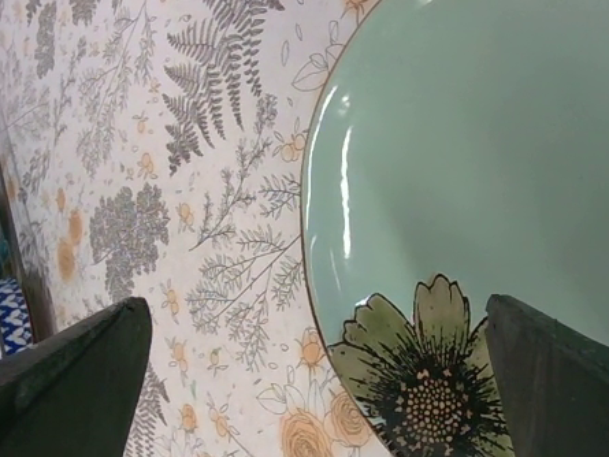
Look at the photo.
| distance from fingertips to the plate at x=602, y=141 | 11.0 centimetres. |
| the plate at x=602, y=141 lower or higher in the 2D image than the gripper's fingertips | Higher. |
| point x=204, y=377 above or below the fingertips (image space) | Below. |
